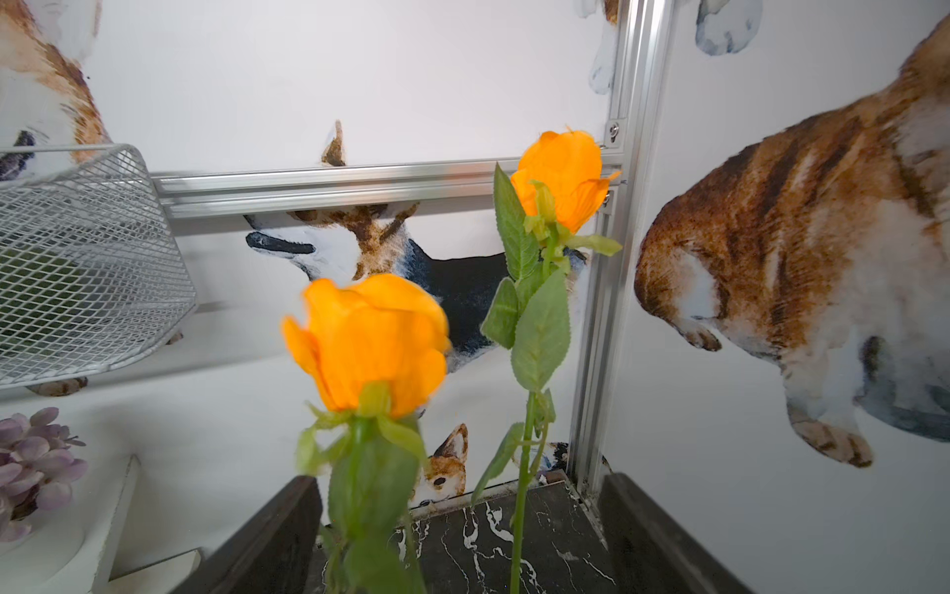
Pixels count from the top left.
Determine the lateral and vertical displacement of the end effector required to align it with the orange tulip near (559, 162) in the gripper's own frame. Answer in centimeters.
5.5 centimeters to the right and 6.9 centimeters up
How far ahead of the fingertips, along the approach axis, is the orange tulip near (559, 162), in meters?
about 0.141 meters
